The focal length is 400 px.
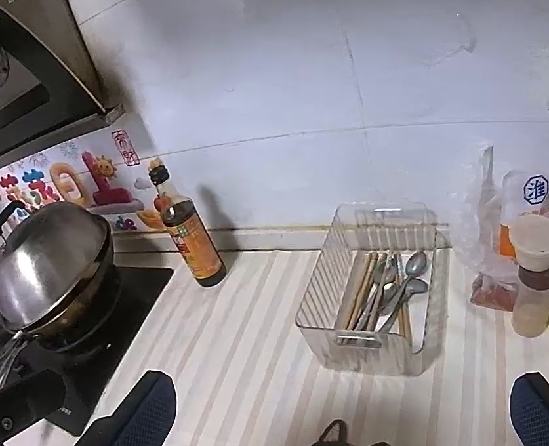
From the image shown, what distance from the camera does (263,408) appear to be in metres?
0.510

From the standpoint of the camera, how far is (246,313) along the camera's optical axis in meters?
0.664

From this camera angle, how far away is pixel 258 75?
0.562m

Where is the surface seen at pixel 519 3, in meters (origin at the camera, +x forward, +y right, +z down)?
(0.366, 0.275, -0.273)

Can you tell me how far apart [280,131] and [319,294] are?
0.253m

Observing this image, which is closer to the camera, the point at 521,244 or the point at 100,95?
the point at 521,244

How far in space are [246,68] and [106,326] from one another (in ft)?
1.804

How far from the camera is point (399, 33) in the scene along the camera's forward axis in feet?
1.485

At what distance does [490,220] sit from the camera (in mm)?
489

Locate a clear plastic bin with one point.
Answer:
(375, 300)

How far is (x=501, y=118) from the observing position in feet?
1.540

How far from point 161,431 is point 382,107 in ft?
1.687

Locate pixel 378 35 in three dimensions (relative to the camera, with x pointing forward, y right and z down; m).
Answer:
(0.465, 0.122, -0.242)

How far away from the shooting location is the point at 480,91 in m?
0.459

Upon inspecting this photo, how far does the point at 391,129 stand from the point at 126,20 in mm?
452

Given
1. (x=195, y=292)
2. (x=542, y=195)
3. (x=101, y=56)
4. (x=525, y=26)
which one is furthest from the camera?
(x=195, y=292)

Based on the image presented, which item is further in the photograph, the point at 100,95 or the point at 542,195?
the point at 100,95

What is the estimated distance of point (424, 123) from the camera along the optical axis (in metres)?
0.521
